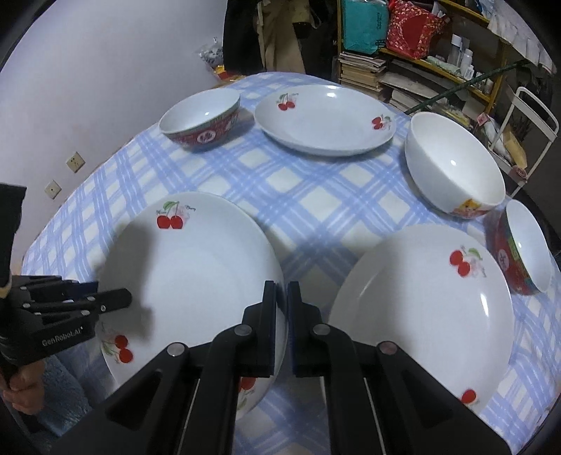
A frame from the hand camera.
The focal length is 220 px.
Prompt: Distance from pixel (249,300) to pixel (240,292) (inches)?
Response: 0.4

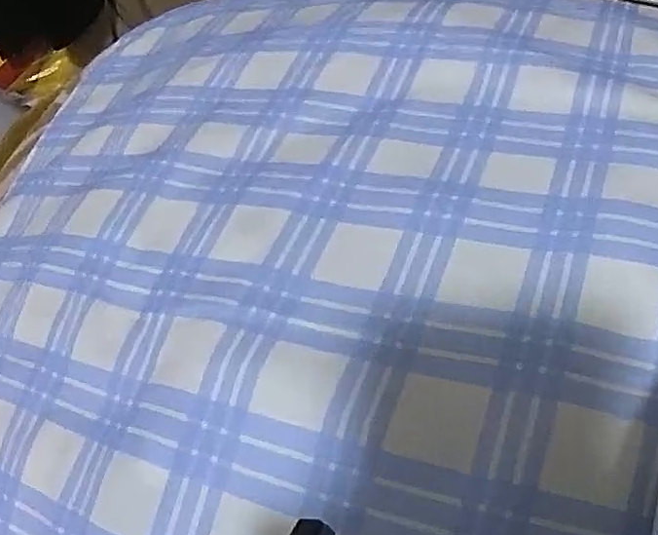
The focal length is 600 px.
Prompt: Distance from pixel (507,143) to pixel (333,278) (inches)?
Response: 3.8

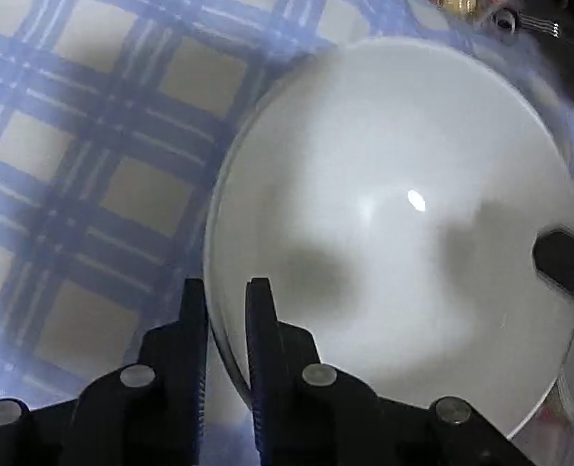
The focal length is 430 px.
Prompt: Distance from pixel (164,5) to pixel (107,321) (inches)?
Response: 5.2

